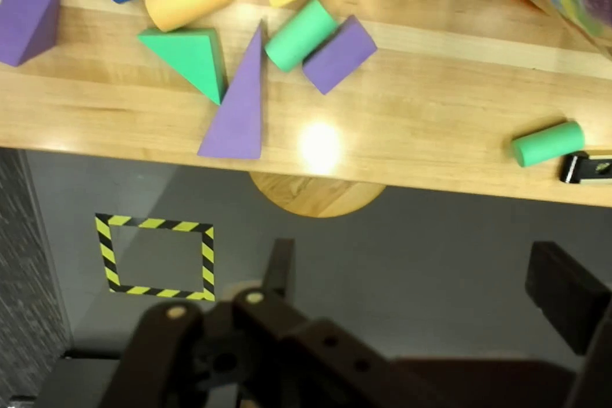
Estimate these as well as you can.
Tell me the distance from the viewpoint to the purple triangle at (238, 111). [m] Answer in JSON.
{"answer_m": 0.472}

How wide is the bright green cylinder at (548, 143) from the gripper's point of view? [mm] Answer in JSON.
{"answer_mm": 37}

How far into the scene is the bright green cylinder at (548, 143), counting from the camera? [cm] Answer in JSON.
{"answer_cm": 51.2}

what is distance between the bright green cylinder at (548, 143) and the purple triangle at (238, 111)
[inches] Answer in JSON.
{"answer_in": 14.4}

